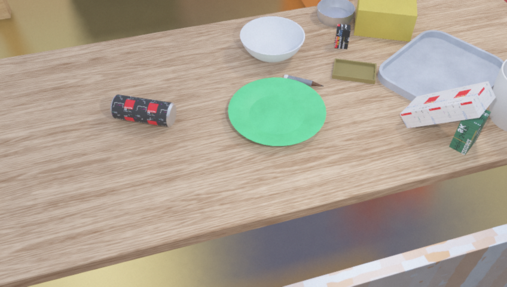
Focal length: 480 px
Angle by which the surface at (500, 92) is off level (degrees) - 86 deg
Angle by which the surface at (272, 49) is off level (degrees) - 0 deg
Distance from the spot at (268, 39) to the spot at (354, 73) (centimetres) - 24.5cm
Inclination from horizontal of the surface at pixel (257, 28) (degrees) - 61 deg
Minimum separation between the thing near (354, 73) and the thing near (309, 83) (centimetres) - 4.2cm
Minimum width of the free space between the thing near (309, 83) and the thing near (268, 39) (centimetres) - 3.8cm
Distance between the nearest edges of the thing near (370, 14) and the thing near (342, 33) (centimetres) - 4.1cm
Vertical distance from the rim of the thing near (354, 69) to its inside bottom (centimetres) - 0.8cm
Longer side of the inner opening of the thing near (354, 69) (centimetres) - 9.5cm
